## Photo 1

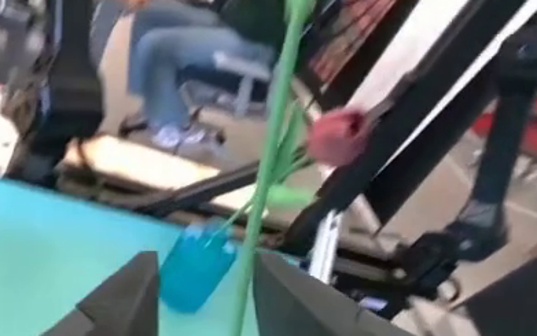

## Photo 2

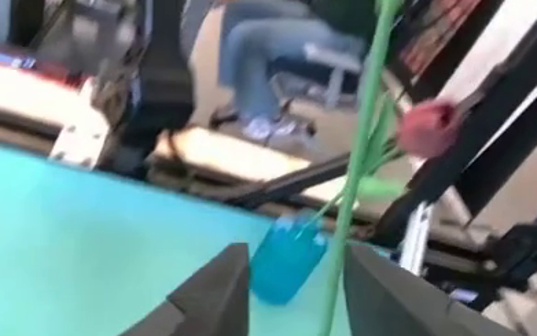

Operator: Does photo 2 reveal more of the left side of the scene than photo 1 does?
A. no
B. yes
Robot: B. yes
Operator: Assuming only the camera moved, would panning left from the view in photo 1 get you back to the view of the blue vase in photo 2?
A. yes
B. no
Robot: A. yes
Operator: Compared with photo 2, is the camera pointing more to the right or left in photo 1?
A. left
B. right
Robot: B. right
